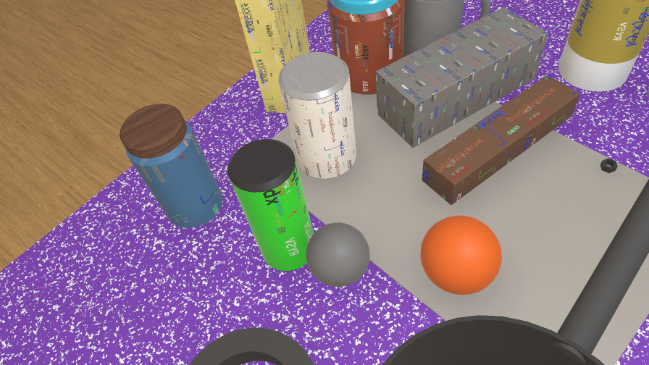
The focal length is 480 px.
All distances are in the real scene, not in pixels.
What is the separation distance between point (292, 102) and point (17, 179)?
1377mm

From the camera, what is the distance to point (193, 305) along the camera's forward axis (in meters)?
0.449

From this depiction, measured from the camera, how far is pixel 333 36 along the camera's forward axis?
55.1 cm

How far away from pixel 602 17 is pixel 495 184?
0.203 m

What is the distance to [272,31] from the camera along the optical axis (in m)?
0.499

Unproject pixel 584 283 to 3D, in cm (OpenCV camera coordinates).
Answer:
(22.5, 8.7, 41.8)

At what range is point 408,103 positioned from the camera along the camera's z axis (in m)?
0.494

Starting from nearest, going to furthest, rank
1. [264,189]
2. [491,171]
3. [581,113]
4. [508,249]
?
[264,189]
[508,249]
[491,171]
[581,113]

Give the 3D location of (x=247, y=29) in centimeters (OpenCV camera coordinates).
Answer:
(-8.0, -16.0, 50.3)

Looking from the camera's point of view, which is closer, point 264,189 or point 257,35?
point 264,189

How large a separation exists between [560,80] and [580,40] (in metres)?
0.057

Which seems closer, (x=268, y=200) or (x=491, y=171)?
(x=268, y=200)

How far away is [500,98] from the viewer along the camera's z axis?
56.5cm

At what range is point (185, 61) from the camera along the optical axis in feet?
5.729

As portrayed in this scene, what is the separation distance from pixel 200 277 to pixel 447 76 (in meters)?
0.322

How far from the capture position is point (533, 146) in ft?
1.695

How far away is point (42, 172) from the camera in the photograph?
1.479 m

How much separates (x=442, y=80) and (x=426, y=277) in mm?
203

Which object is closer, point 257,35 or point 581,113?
point 257,35

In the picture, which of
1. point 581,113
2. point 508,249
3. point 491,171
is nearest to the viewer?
point 508,249

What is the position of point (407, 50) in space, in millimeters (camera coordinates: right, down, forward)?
(101, -160, 586)

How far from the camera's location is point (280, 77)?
0.446 meters

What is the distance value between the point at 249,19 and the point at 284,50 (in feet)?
0.165
